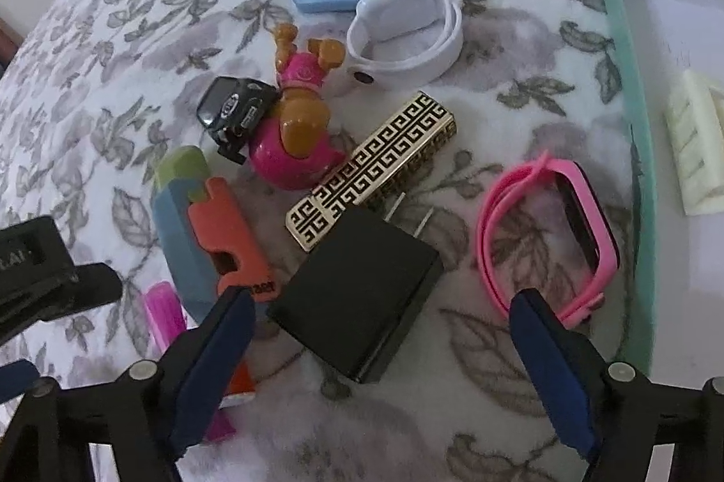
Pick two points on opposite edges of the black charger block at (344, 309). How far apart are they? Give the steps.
True span ≈ 5.0 cm
Edges: (316, 355), (396, 226)
Apparent span = √((396 − 316)² + (355 − 226)²) = 152 px
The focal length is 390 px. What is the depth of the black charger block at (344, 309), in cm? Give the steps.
Distance from the camera = focal length × true span ÷ apparent span = 390 × 5.0 ÷ 152 = 12.8 cm
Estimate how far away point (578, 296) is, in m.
0.117
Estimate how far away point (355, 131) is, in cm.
18.1
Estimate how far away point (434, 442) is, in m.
0.120
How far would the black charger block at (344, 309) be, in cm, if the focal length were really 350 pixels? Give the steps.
Distance from the camera = focal length × true span ÷ apparent span = 350 × 5.0 ÷ 152 = 11.5 cm
